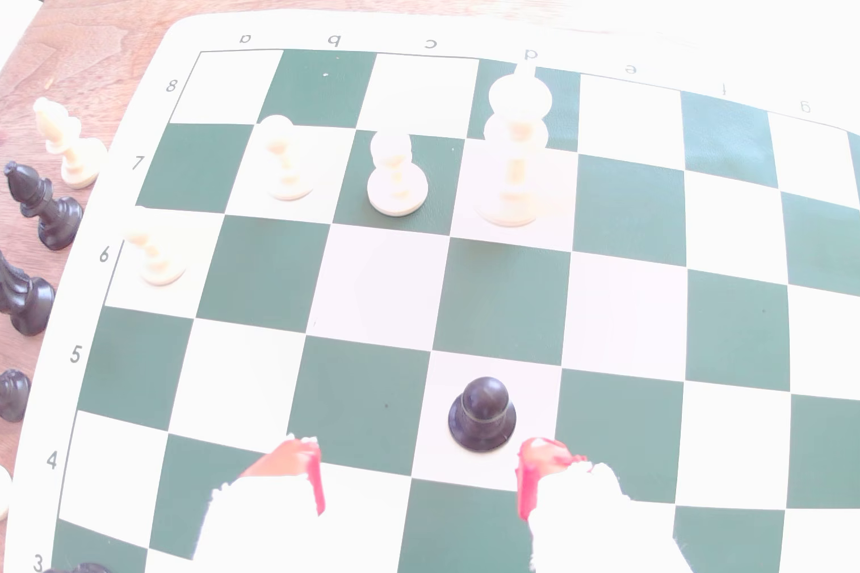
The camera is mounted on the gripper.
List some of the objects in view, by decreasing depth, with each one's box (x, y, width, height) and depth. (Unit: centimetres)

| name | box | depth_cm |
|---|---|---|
| white chess pawn | [33, 97, 74, 92] | 22.0 |
| white chess pawn | [257, 115, 57, 86] | 21.4 |
| black chess pawn | [4, 161, 79, 89] | 21.2 |
| white chess pawn | [367, 131, 61, 85] | 21.0 |
| white chess pawn | [124, 206, 61, 80] | 20.4 |
| white chess bishop | [475, 62, 77, 165] | 18.7 |
| black chess pawn | [448, 377, 68, 75] | 17.3 |

